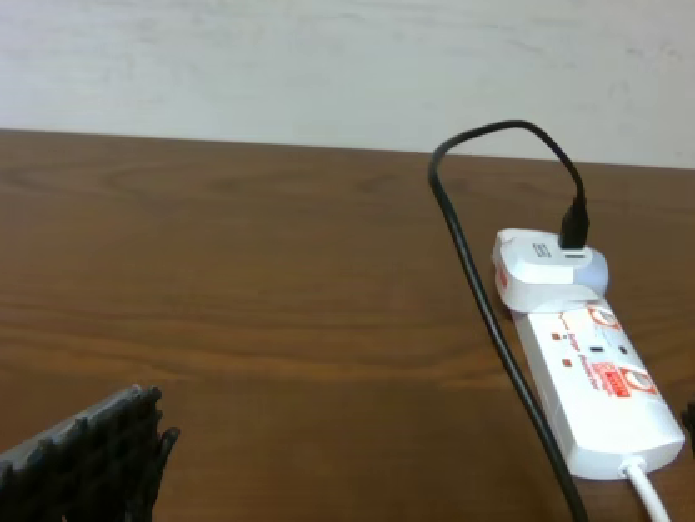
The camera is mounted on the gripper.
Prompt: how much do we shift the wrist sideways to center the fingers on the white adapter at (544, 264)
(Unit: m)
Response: 0.082 meters to the right

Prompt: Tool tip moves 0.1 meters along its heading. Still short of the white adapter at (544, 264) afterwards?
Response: yes

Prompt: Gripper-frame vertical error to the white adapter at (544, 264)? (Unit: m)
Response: 0.090 meters down

